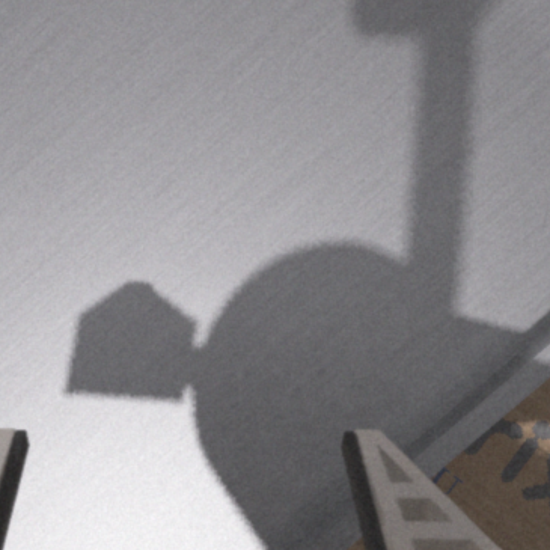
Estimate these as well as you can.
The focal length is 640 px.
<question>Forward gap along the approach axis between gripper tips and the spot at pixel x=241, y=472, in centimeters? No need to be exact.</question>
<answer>Looking down the gripper's axis, the fingertips are behind the spot at pixel x=241, y=472 by 3 centimeters.</answer>
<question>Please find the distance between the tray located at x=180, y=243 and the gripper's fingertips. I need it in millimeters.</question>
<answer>The tray located at x=180, y=243 lies roughly 83 millimeters from the fingertips.</answer>
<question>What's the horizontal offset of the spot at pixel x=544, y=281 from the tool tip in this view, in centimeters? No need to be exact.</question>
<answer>The off-center distance of the spot at pixel x=544, y=281 from the gripper centerline is 10 centimeters right.</answer>
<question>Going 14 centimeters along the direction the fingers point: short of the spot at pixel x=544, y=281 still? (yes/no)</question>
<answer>no</answer>
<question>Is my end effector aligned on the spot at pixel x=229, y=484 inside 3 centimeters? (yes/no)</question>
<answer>no</answer>
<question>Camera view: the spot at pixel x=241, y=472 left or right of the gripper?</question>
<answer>The spot at pixel x=241, y=472 lies to the gripper's right.</answer>
